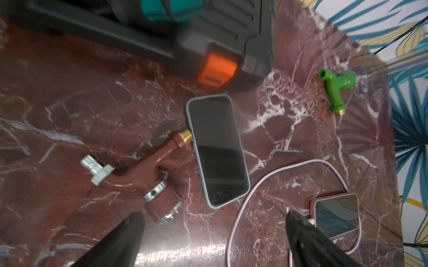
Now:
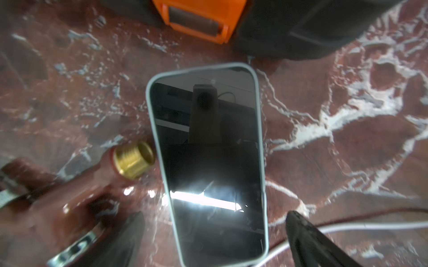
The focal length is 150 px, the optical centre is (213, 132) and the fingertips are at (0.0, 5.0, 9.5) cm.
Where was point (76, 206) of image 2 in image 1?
[154, 167]
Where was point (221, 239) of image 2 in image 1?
[228, 183]
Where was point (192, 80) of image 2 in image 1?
[205, 101]
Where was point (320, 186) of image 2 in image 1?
[265, 150]
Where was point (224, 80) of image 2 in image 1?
[218, 101]
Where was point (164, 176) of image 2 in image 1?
[197, 148]
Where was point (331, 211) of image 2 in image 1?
[272, 163]
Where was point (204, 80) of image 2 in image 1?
[211, 101]
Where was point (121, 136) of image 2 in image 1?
[170, 131]
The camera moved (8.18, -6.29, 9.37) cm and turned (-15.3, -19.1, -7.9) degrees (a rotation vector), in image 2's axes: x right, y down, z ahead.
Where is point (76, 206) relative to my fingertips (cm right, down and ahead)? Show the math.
Match in image 1: (154, 167)
Lens distortion: small
Without the rotation = (154, 167) rotated by (15.3, 19.1, 7.9) degrees = (206, 121)
Parallax in x = 206 − 76 = 130 px
Pixels from centre = 206 − 213 = -7 px
Depth = (focal length × move right − pixels from centre × move ahead) ÷ parallax = (150 × 8.18 − (-7) × 9.37) ÷ 130 = (1227 − (-65.59)) ÷ 130 = 1292.59 ÷ 130 = 9.9 cm
Right of the camera ≈ -9.1 cm
Down from the camera ≈ 4.7 cm
Offset = (right, down, depth) − fingertips = (-9.1, 4.7, 9.9) − (0.0, 5.0, 9.5) = (-9.1, -0.3, 0.4) cm
Would closing now pinch that exact spot? no
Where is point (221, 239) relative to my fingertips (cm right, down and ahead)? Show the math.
Match in image 1: (228, 183)
Lens distortion: small
Without the rotation = (228, 183) rotated by (15.3, 19.1, 7.9) degrees = (275, 148)
Parallax in y = 148 − 239 = -91 px
Pixels from centre = 148 − 132 = 16 px
Depth = (focal length × move down − pixels from centre × move ahead) ÷ parallax = (150 × (-6.29) − 16 × 9.37) ÷ (-91) = (-943.5 − 149.92) ÷ (-91) = -1093.42 ÷ (-91) = 12.0 cm
Right of the camera ≈ 0.6 cm
Down from the camera ≈ 8.0 cm
Offset = (right, down, depth) − fingertips = (0.6, 8.0, 12.0) − (0.0, 5.0, 9.5) = (0.6, 3.0, 2.5) cm
Would closing now pinch that exact spot? no
